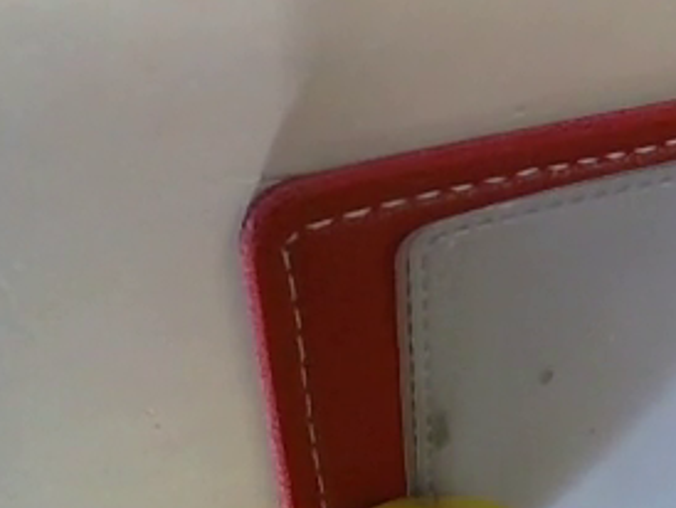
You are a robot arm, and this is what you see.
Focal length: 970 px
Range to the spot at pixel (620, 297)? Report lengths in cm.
8.8 cm
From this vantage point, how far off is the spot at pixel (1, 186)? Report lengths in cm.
6.8 cm
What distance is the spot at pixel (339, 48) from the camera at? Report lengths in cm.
7.1 cm
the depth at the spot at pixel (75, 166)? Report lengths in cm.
6.9 cm
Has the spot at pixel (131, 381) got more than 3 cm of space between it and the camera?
yes
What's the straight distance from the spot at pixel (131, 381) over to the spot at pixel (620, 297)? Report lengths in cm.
4.3 cm
